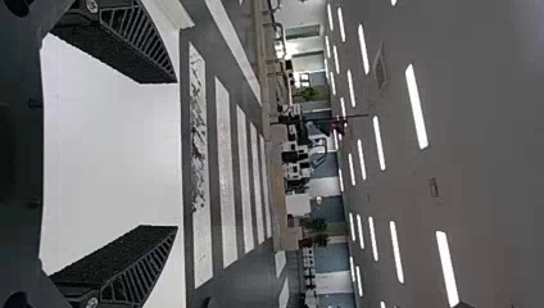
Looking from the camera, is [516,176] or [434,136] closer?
[516,176]

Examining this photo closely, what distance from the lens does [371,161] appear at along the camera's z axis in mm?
7480

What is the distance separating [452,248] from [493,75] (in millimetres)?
2166

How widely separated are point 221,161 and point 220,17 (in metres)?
2.101

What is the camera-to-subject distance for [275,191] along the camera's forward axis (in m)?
7.196

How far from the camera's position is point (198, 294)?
2.305 meters

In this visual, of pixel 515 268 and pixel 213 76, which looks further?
pixel 213 76

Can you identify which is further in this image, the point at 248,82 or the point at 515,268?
the point at 248,82

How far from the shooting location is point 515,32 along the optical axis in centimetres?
215.0

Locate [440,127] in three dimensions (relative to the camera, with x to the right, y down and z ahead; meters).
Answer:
(2.062, -0.315, 3.476)

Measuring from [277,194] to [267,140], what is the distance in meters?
1.486

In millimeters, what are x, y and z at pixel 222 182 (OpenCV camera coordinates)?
(-626, 351, 3250)

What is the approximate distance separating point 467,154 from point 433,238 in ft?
5.356

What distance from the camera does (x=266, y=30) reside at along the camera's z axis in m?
7.926

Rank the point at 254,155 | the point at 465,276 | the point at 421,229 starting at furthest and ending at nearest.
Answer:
the point at 254,155, the point at 421,229, the point at 465,276

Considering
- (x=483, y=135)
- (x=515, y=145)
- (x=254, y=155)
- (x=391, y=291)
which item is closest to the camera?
(x=515, y=145)

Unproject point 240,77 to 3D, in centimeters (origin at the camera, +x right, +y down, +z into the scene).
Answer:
(-61.7, -129.7, 480.3)

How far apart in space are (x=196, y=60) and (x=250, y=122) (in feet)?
8.231

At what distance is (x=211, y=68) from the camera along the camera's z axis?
10.751ft

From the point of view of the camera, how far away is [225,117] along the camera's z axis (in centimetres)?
365.8

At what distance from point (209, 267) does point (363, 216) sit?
7.644m

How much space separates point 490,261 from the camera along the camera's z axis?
8.929 feet

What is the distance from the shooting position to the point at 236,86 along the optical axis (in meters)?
4.446
